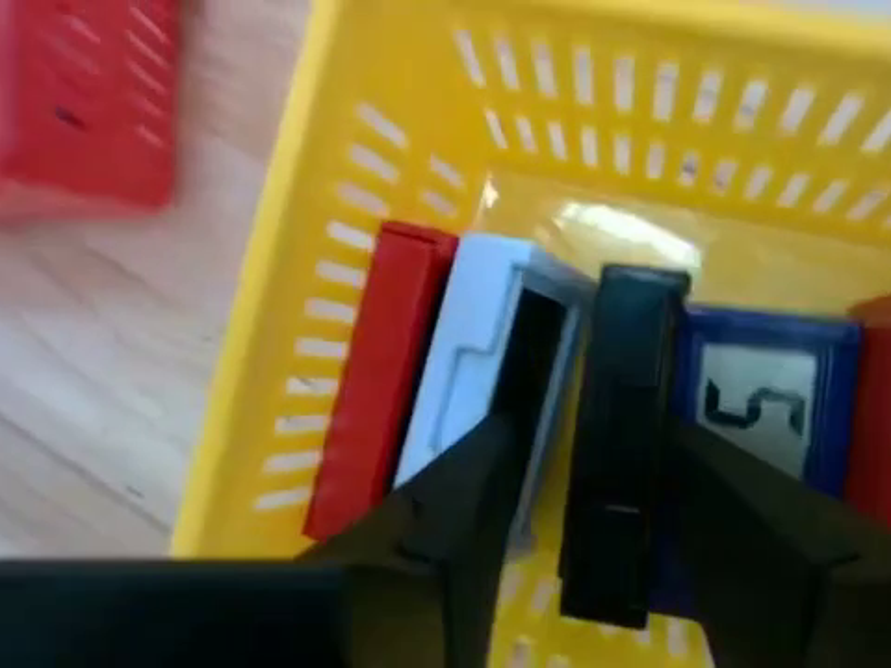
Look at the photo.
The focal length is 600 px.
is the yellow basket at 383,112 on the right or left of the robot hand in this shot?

Left.

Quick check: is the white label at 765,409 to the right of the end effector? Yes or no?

Yes.

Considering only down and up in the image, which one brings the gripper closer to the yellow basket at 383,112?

Up.

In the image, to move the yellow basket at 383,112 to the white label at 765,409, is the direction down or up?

Down.

